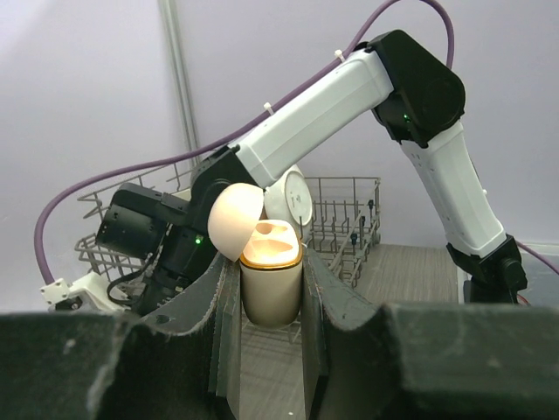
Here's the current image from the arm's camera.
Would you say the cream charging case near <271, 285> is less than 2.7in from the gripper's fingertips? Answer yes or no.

yes

